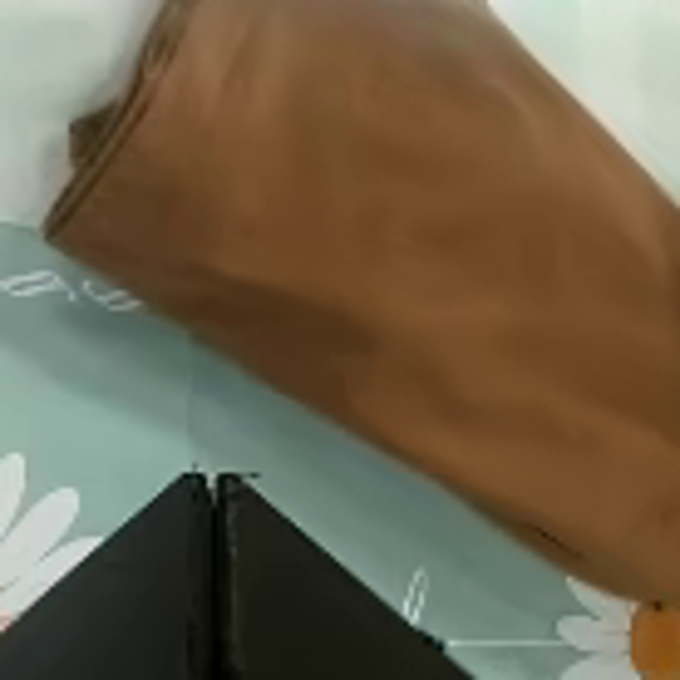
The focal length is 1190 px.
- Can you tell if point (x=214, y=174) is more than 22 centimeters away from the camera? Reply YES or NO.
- YES
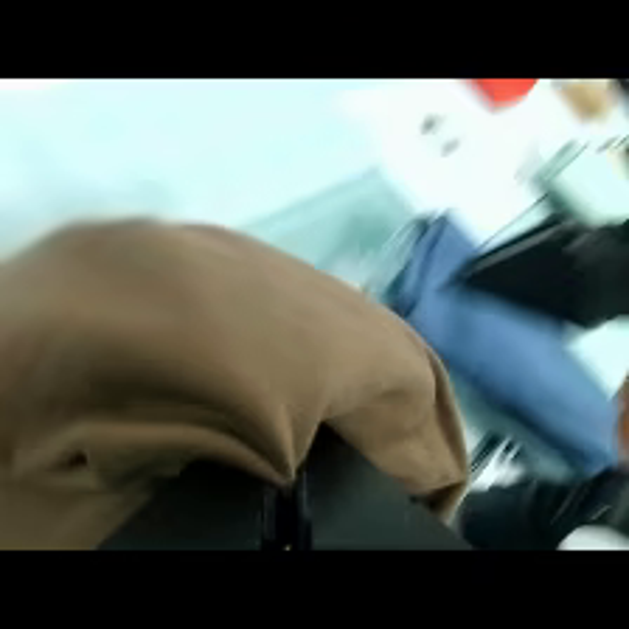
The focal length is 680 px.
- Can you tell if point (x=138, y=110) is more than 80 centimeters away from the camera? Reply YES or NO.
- NO
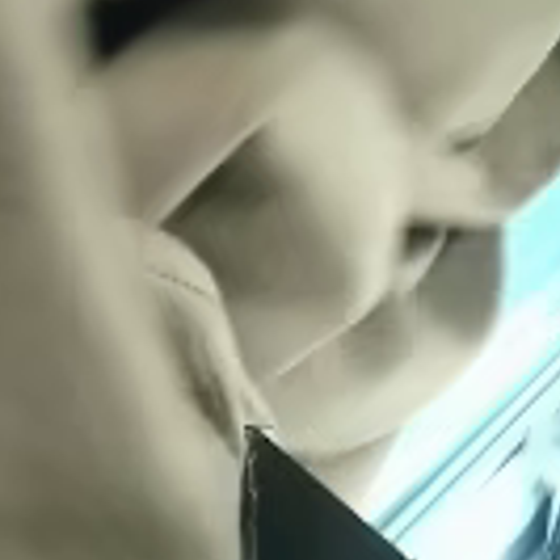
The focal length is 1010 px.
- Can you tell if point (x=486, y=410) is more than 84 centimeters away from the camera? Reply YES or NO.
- NO
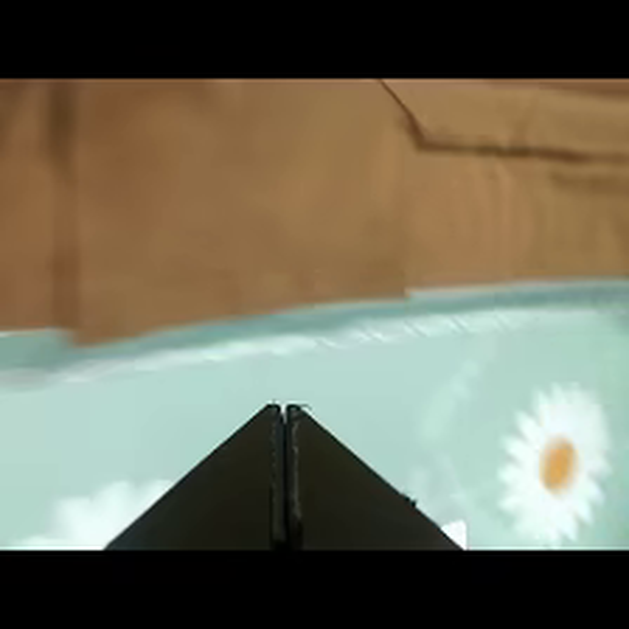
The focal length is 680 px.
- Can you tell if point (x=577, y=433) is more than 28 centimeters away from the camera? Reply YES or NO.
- YES
